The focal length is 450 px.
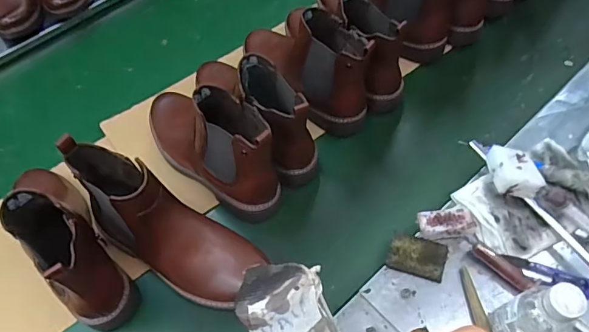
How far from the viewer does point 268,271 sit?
1.555 feet

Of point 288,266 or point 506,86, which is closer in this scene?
point 288,266

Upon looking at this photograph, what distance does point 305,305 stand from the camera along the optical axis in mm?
447

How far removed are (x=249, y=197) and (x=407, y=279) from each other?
23.0 cm

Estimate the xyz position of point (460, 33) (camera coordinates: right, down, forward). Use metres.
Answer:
(0.298, -0.237, 0.816)

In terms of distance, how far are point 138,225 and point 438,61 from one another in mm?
604

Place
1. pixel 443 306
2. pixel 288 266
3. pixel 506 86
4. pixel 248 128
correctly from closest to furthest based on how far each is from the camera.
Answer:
pixel 288 266 → pixel 443 306 → pixel 248 128 → pixel 506 86

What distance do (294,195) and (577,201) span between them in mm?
376

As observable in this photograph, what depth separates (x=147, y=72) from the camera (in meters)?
0.869

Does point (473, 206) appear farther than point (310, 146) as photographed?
No

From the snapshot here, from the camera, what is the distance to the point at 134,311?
59.7 cm

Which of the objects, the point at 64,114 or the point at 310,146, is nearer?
the point at 310,146

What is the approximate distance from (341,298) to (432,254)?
0.129 meters

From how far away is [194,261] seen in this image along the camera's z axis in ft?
1.806

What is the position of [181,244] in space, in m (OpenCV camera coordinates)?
(-0.135, 0.094, 0.545)

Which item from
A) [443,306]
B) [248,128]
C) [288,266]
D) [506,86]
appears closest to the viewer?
[288,266]

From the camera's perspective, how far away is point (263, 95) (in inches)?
25.26

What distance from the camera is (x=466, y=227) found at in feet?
1.852

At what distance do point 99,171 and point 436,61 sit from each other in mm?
607

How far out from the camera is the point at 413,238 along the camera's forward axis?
58.7cm

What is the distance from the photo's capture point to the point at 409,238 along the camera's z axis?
585 millimetres

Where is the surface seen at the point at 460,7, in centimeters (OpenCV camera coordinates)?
(28.1, -26.7, 76.7)

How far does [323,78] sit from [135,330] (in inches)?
16.87
